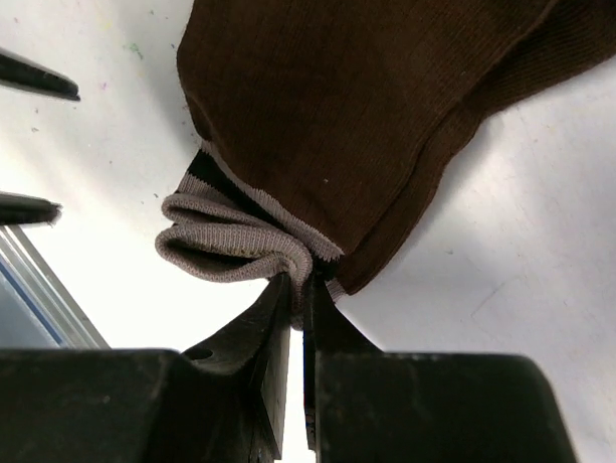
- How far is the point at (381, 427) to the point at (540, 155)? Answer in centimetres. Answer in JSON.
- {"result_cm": 9.1}
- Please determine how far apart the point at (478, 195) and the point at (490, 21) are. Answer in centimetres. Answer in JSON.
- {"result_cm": 4.4}
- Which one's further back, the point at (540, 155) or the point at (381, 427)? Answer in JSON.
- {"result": "point at (540, 155)"}
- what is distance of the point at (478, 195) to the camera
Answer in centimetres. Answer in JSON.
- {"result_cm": 10.9}
